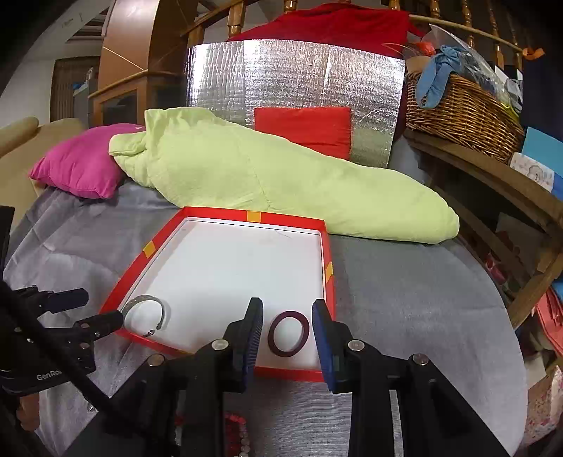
Query: Estimate how far from the lens the spot at [401, 389] is. Answer in millimeters. Answer in a sentence.
Result: Relative to the camera, the spot at [401, 389] sits at a depth of 61 mm.
Query: What distance separates the spot at [407, 135] from the camera, in millimeters? Answer in a sentence.
Result: The spot at [407, 135] lies at roughly 753 mm from the camera.
Query: depth from camera for the spot at [172, 211]
Answer in millimeters. Answer in a sentence.
Result: The camera's distance to the spot at [172, 211] comes out to 437 mm.
Query: I'd like the distance from the camera to the spot at [396, 370]. Answer in millimeters. Answer in a sentence.
Result: Judging by eye, the spot at [396, 370] is 63 mm from the camera.
Query: So how far away from us is the spot at [292, 412] in this picture, in millimeters? Answer in a sentence.
Result: The spot at [292, 412] lies at roughly 154 mm from the camera.
